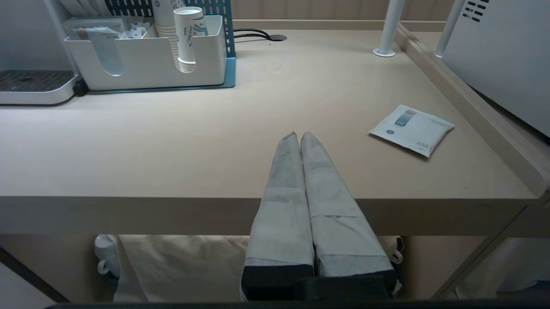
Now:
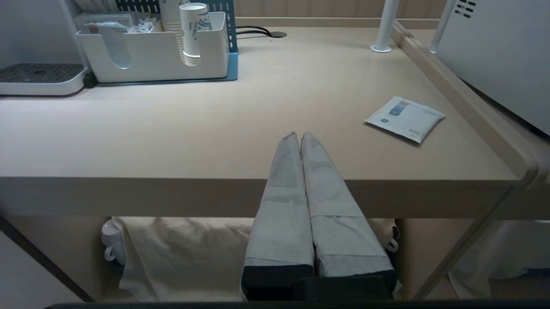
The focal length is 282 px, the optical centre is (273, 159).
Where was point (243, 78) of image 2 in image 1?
[241, 85]
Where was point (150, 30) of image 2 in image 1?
[143, 35]
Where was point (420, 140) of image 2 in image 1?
[428, 154]
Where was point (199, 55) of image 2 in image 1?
[195, 61]
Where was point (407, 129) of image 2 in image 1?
[415, 141]
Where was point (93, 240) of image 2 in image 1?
[85, 252]
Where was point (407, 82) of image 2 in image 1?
[412, 89]
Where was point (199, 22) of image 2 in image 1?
[194, 27]
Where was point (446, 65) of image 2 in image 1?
[453, 70]
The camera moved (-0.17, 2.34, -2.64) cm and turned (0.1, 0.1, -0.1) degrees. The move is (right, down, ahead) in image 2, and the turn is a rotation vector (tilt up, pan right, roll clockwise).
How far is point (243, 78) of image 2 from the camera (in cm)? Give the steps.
In image 1: (241, 85)
Lens distortion: small
With the camera's turn undone = (241, 85) rotated by (-0.1, -0.1, 0.1) degrees = (241, 85)
Shift in y = 85 - 78 = 7 px, too small to triangulate
Depth by eye ≈ 61.2 cm
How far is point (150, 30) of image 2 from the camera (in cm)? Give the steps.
In image 1: (143, 35)
Lens distortion: small
With the camera's turn undone = (143, 35) rotated by (-0.1, -0.1, 0.1) degrees = (143, 35)
Shift in x = 143 - 150 = -7 px, too small to triangulate
Depth by eye ≈ 54.5 cm
